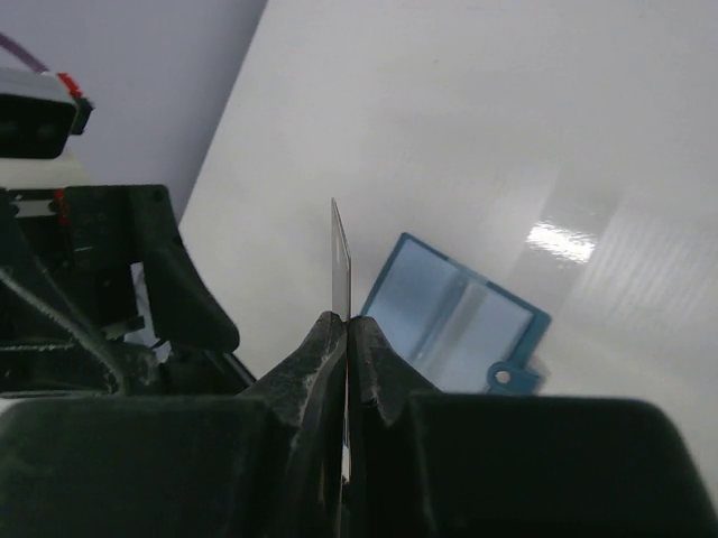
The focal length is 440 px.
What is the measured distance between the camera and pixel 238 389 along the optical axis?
0.529 metres

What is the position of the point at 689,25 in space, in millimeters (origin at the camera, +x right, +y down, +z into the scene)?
(232, -167, 304)

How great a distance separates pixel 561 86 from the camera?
1.162ft

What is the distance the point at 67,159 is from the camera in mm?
261

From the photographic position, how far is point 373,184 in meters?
0.464

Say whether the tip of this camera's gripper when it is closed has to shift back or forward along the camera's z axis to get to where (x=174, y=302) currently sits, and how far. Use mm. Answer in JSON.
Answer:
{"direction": "forward", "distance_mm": 111}

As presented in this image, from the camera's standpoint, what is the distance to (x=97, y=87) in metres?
0.620

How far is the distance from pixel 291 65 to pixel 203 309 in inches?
18.05

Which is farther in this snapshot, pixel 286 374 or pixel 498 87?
pixel 498 87

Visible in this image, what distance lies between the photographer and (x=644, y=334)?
0.289 m

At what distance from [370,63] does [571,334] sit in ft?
1.187

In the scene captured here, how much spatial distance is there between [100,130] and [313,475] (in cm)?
73.6

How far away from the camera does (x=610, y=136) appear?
32.3 cm

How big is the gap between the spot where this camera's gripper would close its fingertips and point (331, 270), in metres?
0.331

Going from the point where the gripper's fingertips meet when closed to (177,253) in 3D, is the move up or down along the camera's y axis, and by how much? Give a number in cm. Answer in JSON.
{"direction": "up", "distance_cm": 2.6}

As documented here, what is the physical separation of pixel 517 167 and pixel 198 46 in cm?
55.7

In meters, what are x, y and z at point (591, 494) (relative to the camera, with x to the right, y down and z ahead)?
(0.016, 0.015, 0.029)

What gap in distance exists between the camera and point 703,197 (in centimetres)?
28.1

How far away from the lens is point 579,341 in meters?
0.313

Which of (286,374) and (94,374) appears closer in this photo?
(286,374)

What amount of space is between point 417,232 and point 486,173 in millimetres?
81

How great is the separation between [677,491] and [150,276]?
277mm

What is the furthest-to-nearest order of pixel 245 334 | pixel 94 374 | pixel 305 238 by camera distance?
pixel 245 334 → pixel 305 238 → pixel 94 374

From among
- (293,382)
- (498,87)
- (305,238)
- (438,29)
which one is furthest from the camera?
(305,238)

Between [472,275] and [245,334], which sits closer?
[472,275]

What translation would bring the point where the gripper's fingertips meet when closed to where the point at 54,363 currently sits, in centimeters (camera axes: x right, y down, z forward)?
(-14.3, 2.9, 6.1)

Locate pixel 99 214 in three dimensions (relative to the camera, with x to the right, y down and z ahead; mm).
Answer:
(-150, -30, 255)
